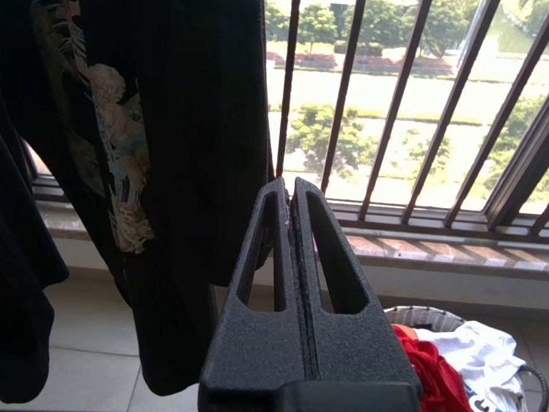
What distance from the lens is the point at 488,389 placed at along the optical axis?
84.8cm

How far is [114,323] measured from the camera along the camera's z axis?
1.264m

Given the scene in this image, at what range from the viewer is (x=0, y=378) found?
53.2cm

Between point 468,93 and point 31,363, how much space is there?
1.020 m

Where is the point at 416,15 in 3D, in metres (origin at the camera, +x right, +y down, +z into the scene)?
(0.283, -0.383, 0.829)

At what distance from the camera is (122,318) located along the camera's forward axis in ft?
4.184

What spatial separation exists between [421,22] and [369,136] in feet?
0.984

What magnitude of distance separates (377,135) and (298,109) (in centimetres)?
21.7

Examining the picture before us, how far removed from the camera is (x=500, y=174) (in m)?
1.161

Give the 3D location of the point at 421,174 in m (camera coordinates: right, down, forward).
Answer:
(0.384, -0.083, 1.093)

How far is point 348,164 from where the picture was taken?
112.6 cm

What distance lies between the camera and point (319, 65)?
91.9 centimetres

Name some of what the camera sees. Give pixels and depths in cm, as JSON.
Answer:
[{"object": "basket", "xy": [417, 315], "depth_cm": 100.3}, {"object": "garment", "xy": [432, 371], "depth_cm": 77.0}]

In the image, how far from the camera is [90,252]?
1245mm

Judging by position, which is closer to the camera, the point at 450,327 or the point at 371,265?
the point at 450,327

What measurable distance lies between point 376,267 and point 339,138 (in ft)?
1.363

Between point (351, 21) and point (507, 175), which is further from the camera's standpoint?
point (507, 175)

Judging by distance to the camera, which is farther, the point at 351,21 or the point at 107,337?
the point at 107,337
